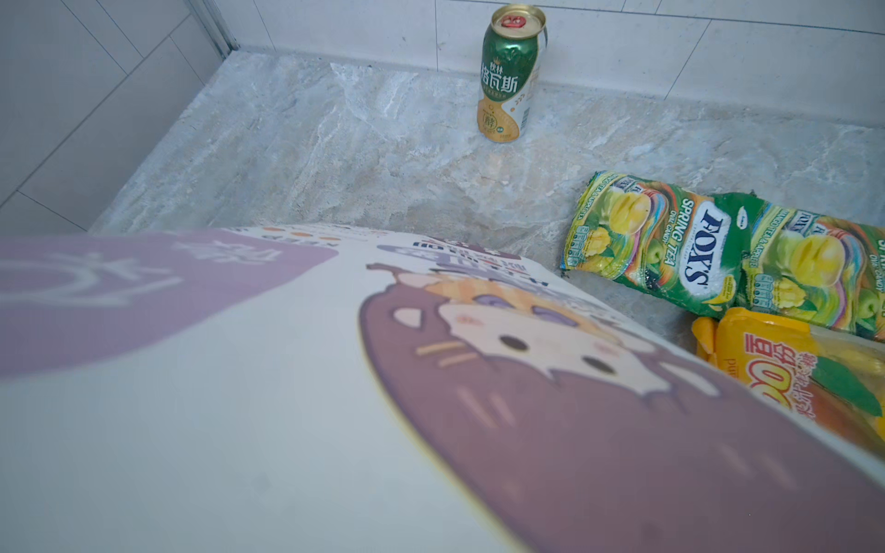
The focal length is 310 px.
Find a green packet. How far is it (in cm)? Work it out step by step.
Position in the image: (662, 238)
Opposite edges: (644, 291), (673, 185)
Apparent size = sqrt((673 - 644)^2 + (291 - 185)^2) = 110 px
Physical size: about 11.2 cm
Distance = focal length * physical size / apparent size = 310 * 11.2 / 110 = 31.6 cm
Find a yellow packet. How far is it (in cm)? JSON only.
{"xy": [791, 355], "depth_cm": 22.5}
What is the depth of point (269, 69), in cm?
51.2
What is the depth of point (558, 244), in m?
0.342
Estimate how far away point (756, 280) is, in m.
0.286
